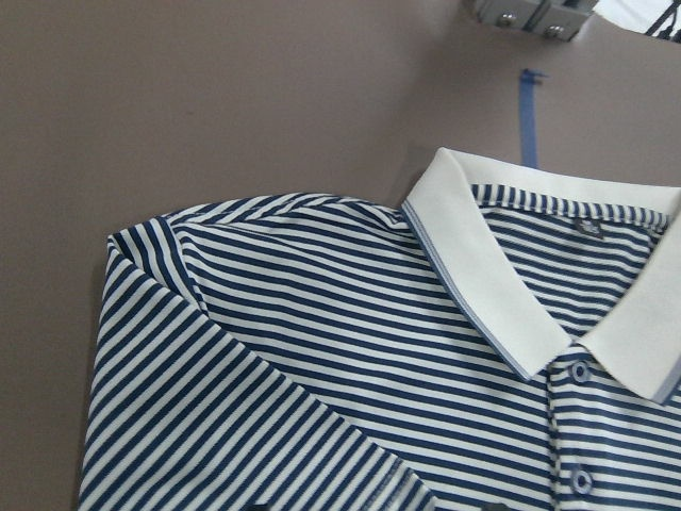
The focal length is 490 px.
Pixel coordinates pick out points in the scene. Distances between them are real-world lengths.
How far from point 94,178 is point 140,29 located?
8.9 centimetres

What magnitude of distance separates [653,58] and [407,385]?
28.9cm

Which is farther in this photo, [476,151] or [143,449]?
[476,151]

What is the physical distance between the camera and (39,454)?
18.7 cm

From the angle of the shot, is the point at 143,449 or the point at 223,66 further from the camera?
the point at 223,66

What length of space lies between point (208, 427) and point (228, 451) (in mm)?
13

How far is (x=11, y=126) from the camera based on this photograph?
8.90 inches

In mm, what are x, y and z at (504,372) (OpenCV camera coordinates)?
(77, 54, 234)

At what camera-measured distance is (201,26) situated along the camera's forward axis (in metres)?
0.266

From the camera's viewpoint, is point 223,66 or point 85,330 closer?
point 85,330

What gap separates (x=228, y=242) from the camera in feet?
0.735

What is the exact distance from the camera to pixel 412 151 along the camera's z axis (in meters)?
0.270

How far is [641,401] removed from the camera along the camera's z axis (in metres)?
0.244

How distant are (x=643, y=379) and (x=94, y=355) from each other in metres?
0.249

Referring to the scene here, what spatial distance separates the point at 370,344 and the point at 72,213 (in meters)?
0.145

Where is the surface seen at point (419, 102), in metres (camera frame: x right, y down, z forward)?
(0.045, -0.088, 0.281)

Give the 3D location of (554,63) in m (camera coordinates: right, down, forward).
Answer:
(0.135, -0.123, 0.312)

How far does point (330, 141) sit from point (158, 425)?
0.158 meters

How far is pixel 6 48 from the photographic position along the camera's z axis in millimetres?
239

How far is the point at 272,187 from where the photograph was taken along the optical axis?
0.245m

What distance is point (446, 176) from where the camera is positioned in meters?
0.245

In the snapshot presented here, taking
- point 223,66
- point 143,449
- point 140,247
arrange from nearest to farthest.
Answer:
point 143,449
point 140,247
point 223,66

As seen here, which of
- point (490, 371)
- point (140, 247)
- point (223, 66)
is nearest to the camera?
point (140, 247)
